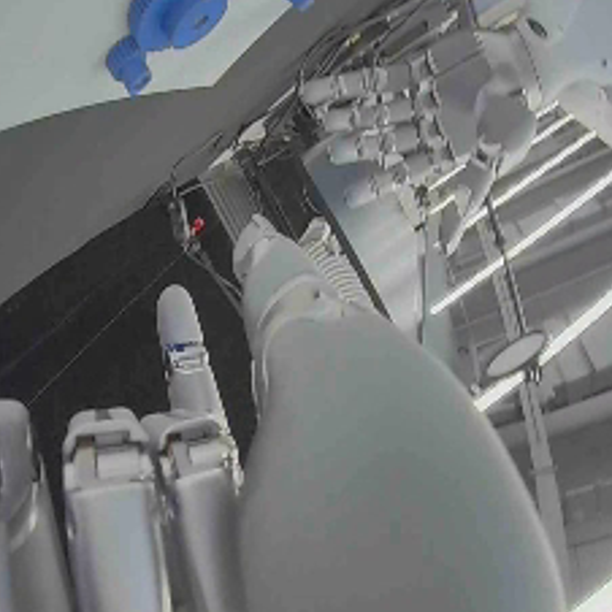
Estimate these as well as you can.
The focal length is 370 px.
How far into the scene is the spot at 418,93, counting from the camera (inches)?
11.9in

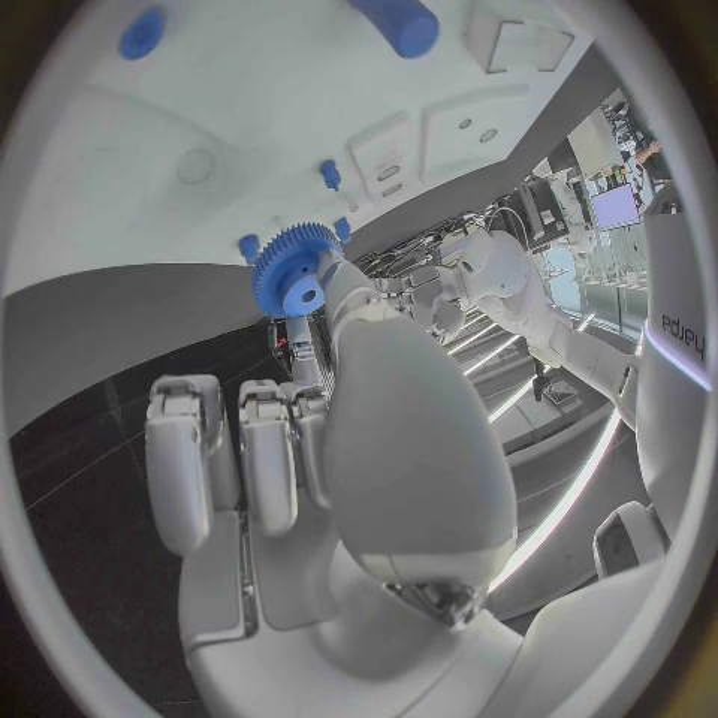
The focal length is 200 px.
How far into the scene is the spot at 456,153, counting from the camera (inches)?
6.6in

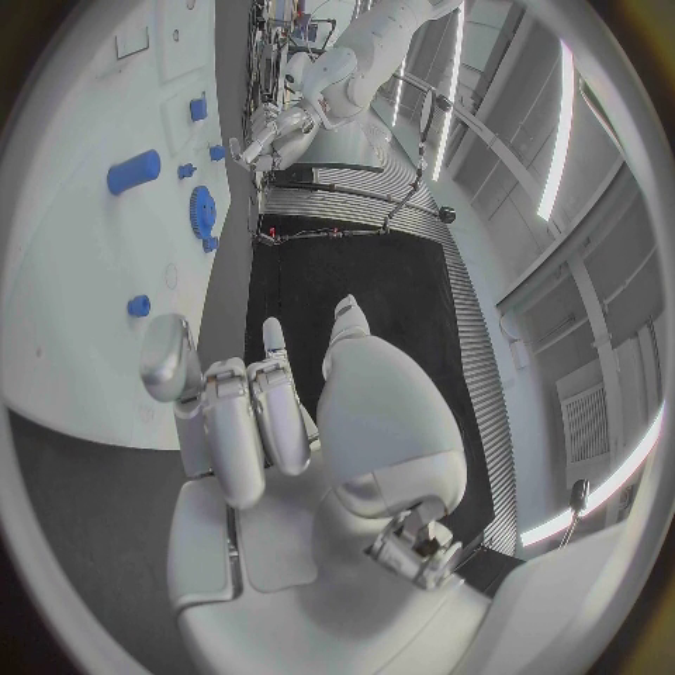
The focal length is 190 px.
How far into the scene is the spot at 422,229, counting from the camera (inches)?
58.3in

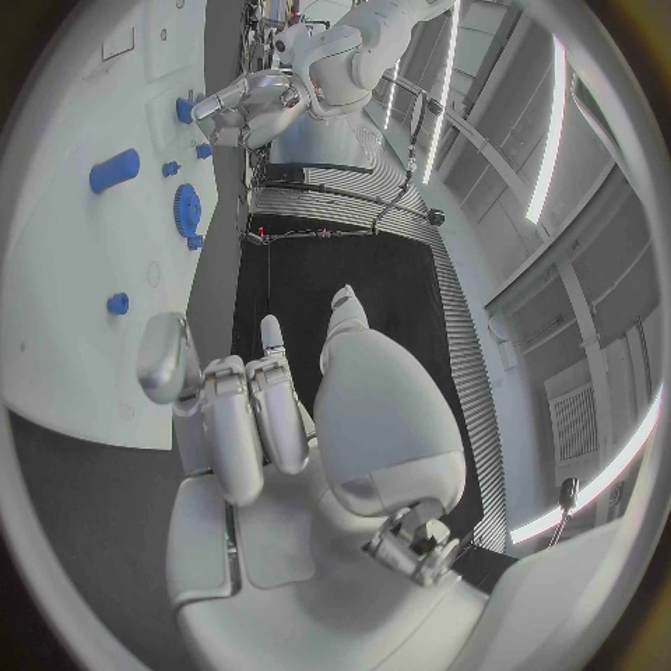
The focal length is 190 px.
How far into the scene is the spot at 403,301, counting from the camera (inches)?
48.1in

